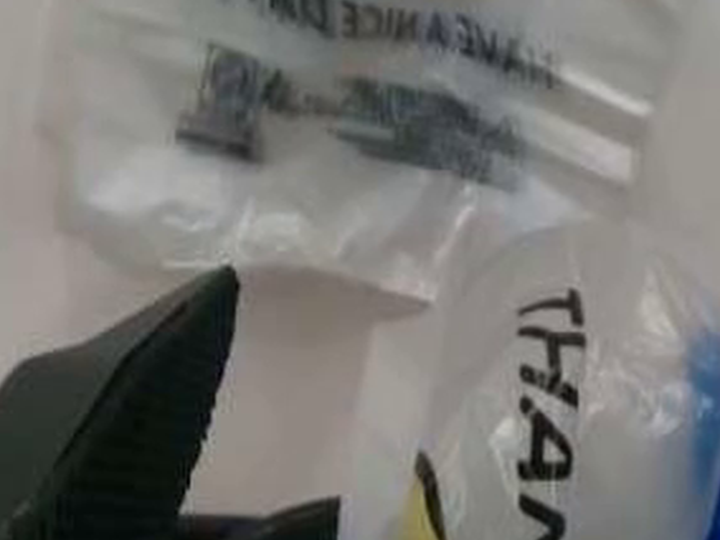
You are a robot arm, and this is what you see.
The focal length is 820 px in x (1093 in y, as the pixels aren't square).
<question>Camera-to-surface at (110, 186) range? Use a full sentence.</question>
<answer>The z-distance from the camera to the surface at (110, 186) is 42 centimetres.</answer>
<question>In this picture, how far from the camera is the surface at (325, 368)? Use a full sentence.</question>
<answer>In camera coordinates, the surface at (325, 368) has a depth of 55 centimetres.</answer>
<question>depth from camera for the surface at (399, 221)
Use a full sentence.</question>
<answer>By my estimate, the surface at (399, 221) is 48 centimetres from the camera.</answer>
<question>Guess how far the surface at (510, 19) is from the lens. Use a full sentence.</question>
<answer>Seen from the camera, the surface at (510, 19) lies at a depth of 46 centimetres.</answer>
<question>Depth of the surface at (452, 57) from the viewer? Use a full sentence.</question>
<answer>From the lens, the surface at (452, 57) is about 46 centimetres away.</answer>
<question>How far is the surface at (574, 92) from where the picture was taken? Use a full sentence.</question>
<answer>In camera coordinates, the surface at (574, 92) has a depth of 47 centimetres.</answer>
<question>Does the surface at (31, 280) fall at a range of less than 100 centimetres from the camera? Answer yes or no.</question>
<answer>yes</answer>
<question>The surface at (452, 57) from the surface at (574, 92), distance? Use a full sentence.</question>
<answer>Between the surface at (452, 57) and the surface at (574, 92), the distance is 7 centimetres.</answer>
